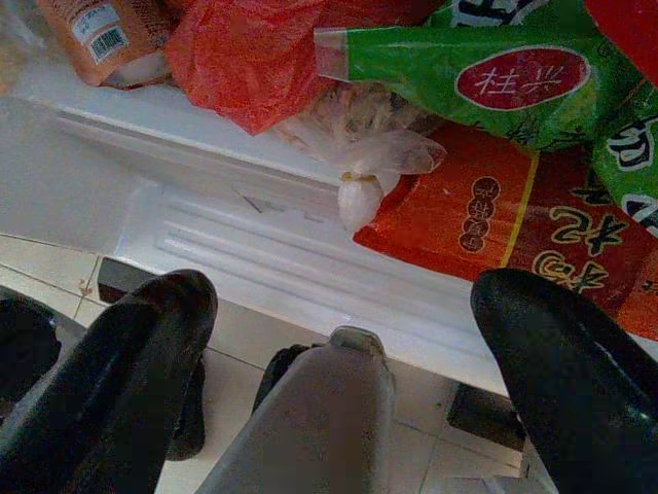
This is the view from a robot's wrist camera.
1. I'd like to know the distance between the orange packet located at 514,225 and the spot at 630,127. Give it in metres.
0.058
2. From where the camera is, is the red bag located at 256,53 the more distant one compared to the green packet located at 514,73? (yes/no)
yes
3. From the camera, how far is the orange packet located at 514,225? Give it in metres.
0.178
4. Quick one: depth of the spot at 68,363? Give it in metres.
0.063
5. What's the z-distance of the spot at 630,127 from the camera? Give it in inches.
5.2
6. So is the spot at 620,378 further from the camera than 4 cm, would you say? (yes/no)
yes
